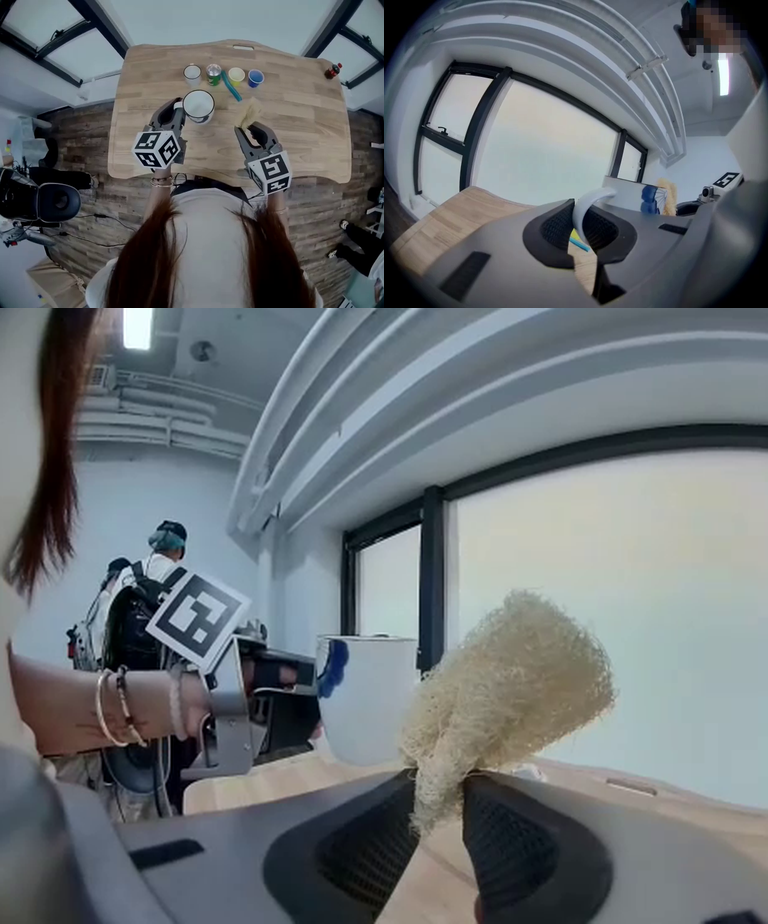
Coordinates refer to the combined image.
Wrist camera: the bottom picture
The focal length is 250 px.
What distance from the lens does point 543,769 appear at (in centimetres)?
45.4

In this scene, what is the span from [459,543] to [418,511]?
33.1 centimetres

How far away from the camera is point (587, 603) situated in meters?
0.71

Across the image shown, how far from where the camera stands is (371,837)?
0.220 feet

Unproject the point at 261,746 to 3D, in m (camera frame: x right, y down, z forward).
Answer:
(-0.107, 0.105, 0.194)

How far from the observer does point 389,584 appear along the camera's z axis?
1.62 m

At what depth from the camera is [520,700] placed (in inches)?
3.35

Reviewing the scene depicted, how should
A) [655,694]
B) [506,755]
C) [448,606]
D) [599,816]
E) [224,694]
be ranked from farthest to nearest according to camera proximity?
[448,606] > [655,694] > [224,694] > [506,755] > [599,816]

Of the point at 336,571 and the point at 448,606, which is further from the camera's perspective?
the point at 336,571

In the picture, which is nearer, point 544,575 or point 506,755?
point 506,755

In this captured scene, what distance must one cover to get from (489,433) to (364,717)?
3.420 feet

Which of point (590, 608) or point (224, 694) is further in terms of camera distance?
point (590, 608)

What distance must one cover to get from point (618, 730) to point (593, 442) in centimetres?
104.2

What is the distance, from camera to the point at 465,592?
1173 millimetres

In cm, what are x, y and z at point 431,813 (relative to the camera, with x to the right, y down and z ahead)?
(1.7, 8.3, 8.8)

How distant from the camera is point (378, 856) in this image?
2.70 inches

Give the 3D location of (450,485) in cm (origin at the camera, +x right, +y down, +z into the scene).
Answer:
(31.3, -66.9, 120.4)

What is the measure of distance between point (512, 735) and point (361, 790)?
0.06m

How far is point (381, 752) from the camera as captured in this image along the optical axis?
0.17 metres

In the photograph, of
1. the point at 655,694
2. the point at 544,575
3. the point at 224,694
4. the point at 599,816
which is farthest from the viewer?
the point at 544,575

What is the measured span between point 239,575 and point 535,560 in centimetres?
240.9

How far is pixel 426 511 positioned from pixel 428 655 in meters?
0.74

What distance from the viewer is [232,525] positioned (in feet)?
7.42
